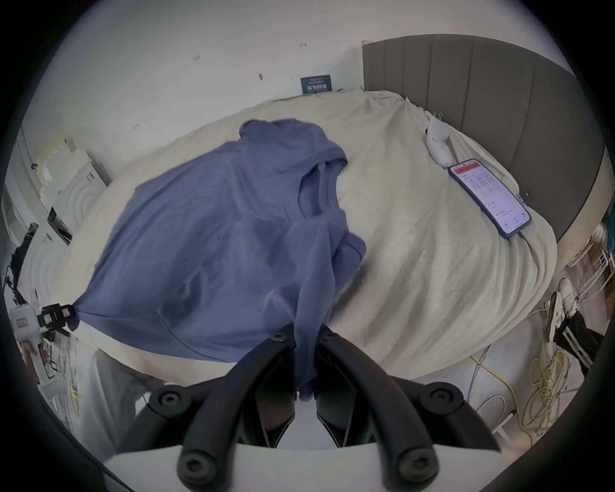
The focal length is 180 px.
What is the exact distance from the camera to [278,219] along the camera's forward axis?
18.8 centimetres

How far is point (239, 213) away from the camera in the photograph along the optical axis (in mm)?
202

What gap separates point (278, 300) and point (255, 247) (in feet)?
0.199

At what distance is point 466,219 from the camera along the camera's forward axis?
0.149 m

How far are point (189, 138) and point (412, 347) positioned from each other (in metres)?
0.945

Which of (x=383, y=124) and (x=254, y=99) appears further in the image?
(x=254, y=99)

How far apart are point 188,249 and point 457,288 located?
279mm

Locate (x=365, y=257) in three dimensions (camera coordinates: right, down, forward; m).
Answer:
(0.049, 0.009, 0.150)

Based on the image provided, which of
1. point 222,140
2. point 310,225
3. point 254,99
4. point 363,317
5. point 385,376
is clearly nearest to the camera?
point 385,376

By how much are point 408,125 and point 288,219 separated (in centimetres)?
33.7

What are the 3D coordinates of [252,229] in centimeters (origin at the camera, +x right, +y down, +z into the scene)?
(-5.7, -1.7, 17.9)

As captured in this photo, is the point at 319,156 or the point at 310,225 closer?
the point at 310,225

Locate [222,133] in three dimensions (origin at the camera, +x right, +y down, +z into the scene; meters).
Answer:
(-0.266, -0.350, 0.455)

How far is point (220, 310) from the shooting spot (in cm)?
14.2

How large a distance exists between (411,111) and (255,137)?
36.8 cm

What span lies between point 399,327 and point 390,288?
0.032m

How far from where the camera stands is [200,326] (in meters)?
0.134

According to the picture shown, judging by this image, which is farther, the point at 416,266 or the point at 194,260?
the point at 194,260

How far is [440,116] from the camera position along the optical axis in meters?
0.272

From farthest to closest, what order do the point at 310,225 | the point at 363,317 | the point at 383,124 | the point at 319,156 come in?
the point at 383,124 > the point at 319,156 > the point at 310,225 > the point at 363,317

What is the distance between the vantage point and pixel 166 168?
1.339 feet

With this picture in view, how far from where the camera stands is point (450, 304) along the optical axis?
0.113 metres

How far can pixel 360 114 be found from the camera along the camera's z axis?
1.104 ft
